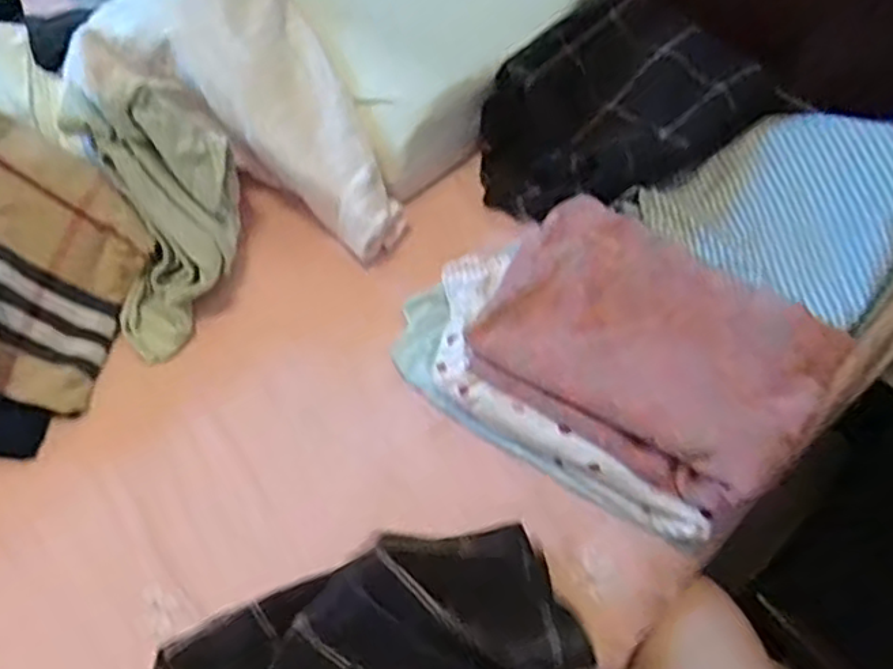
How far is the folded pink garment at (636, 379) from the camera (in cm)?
57.9
